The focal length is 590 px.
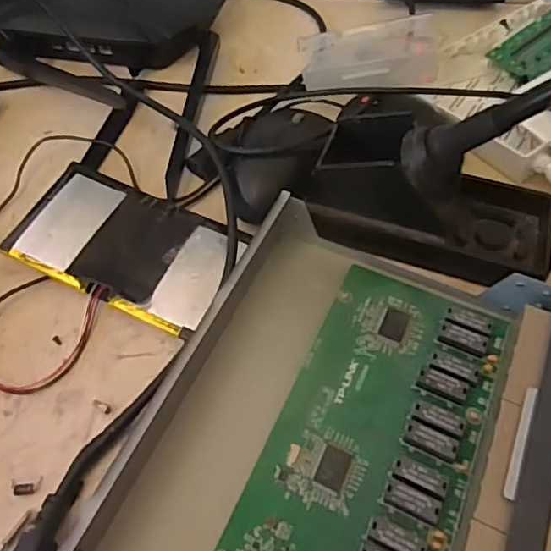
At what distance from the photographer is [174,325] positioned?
0.353 metres

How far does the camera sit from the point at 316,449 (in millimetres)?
316

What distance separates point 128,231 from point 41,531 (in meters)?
0.175

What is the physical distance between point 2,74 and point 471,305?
1.403 ft

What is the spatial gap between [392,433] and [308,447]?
44mm

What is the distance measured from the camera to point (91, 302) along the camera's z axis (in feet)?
1.196

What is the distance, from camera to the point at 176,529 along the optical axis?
0.306m

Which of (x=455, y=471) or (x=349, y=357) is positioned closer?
(x=455, y=471)

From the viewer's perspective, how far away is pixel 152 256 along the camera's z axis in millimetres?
368

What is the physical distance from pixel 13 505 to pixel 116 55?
1.155ft

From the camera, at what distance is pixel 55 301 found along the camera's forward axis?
0.368 metres

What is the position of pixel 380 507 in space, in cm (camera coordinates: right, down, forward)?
(4.9, 10.8, 30.2)

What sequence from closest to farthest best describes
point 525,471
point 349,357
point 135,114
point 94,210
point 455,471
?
point 525,471
point 455,471
point 349,357
point 94,210
point 135,114

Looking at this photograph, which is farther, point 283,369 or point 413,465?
point 283,369

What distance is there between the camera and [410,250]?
0.376 m

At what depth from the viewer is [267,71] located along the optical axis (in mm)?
497

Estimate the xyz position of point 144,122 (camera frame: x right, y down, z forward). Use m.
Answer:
(-0.105, -0.123, 0.459)

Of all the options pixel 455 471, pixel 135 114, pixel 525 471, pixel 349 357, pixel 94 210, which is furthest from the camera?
pixel 135 114

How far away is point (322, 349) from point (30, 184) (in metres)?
0.247

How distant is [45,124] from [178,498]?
1.002 ft

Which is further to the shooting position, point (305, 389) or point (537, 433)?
point (305, 389)

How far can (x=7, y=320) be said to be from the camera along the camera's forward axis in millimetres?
361

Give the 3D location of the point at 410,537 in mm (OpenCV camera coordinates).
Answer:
(59, 116, 288)
